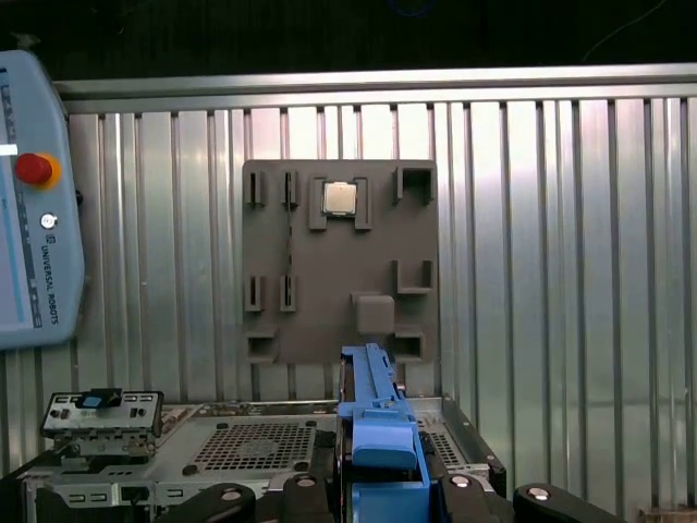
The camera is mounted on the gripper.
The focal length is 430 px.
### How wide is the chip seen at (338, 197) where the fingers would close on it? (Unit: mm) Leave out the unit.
33

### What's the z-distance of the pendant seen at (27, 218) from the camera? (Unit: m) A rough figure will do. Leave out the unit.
0.43

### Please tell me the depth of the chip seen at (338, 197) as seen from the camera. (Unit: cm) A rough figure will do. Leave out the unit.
45

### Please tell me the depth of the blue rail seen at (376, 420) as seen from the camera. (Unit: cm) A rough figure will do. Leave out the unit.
13

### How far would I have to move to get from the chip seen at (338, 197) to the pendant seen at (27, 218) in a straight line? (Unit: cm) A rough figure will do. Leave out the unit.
31

